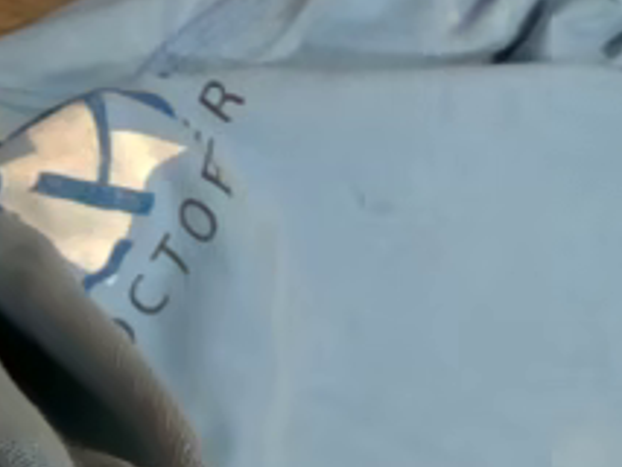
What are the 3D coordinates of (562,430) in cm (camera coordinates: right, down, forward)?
(9.8, 7.9, 39.3)

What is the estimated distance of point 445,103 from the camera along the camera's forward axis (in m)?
0.35

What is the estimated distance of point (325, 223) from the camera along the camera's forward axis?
13.30 inches

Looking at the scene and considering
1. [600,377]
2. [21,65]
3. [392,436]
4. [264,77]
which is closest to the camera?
[21,65]

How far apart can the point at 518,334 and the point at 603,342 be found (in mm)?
42

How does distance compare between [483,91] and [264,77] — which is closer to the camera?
[264,77]

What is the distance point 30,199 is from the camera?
0.915 feet

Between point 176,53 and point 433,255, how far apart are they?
4.78 inches

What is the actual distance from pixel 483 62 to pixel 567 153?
49 mm

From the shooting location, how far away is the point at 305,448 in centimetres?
33.8

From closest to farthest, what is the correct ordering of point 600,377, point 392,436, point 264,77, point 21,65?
point 21,65 → point 264,77 → point 392,436 → point 600,377

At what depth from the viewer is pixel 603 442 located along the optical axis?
0.40 m

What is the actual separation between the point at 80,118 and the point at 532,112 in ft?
0.57

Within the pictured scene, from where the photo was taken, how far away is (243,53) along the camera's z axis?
32.5cm

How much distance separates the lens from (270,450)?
325 millimetres

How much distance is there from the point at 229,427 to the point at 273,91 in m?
0.11

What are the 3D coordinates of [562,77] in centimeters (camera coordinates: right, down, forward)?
(9.3, -5.9, 37.5)

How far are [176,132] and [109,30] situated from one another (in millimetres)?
41

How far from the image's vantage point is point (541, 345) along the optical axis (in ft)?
1.27

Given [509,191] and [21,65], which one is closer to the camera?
[21,65]

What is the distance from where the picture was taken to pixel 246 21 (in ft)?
1.06

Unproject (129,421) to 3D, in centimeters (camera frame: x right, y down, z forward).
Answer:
(-2.1, 2.2, 10.9)
